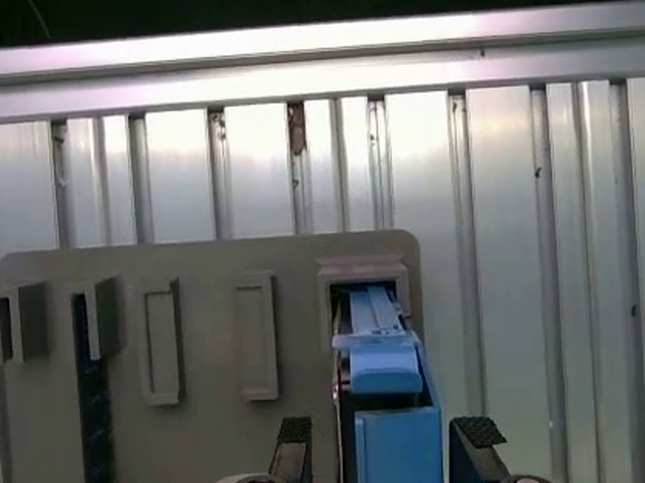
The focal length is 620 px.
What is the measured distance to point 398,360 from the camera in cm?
14.6

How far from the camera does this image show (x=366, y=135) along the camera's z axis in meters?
0.303

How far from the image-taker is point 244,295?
0.294 m

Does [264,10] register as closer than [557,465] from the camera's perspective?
No

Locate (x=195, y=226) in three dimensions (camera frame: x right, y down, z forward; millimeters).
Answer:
(-63, -8, 310)

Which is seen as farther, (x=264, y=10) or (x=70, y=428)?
(x=264, y=10)

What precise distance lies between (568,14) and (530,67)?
0.032 meters

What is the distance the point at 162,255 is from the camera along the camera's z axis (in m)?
0.304

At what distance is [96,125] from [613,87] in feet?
0.854

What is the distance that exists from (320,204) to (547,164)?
0.379ft

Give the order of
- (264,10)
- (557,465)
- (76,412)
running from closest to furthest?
1. (76,412)
2. (557,465)
3. (264,10)

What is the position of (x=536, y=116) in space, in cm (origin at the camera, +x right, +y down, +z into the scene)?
(10.7, -6.3, 30.1)

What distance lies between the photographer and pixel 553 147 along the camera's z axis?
298 millimetres

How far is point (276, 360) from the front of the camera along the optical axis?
0.297 meters

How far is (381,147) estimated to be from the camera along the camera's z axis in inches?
12.04

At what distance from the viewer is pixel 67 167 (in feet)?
1.039

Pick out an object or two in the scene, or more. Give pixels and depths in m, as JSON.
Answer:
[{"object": "disk", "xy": [380, 364], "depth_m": 0.145}, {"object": "tray", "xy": [210, 297], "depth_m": 0.303}]

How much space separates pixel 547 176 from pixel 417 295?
88mm
